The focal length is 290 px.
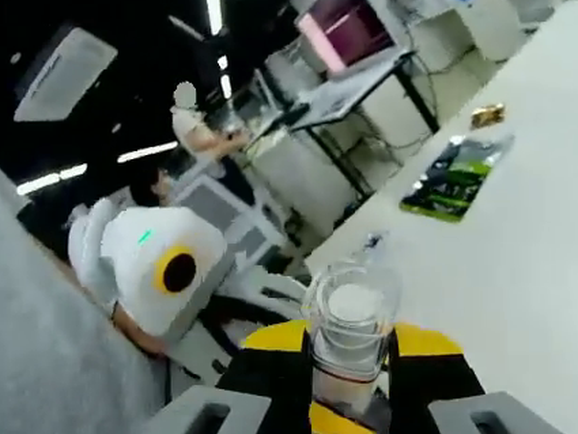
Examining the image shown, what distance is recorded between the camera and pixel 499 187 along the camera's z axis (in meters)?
0.252

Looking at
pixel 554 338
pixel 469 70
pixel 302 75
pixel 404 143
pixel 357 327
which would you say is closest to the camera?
pixel 357 327

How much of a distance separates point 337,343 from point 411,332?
0.087 feet

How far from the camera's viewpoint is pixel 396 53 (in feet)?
1.707

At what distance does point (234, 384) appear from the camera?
2.58 inches

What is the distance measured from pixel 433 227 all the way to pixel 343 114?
0.307m

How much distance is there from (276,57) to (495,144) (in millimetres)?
5487

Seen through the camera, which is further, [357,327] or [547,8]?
[547,8]

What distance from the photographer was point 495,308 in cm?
17.5

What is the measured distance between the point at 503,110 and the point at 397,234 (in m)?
0.269

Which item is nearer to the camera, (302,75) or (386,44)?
(386,44)

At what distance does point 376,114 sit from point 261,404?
1927 mm

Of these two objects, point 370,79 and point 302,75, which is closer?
point 370,79

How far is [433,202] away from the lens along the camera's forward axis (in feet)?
1.051

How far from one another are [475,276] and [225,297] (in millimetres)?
204

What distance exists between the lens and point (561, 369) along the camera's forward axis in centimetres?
10.1

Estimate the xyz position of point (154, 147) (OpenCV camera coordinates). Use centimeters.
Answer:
(-230.4, -107.8, 435.6)

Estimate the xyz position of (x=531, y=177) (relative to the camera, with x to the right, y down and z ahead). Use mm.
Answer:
(252, -38, 222)

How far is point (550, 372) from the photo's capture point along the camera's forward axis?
0.107m

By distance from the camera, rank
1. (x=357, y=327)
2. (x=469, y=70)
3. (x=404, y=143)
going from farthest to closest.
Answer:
(x=469, y=70) > (x=404, y=143) > (x=357, y=327)

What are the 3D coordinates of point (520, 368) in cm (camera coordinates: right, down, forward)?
(14.7, 11.0, 12.8)

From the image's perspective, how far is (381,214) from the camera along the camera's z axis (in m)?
0.391

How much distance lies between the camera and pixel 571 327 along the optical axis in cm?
11.2
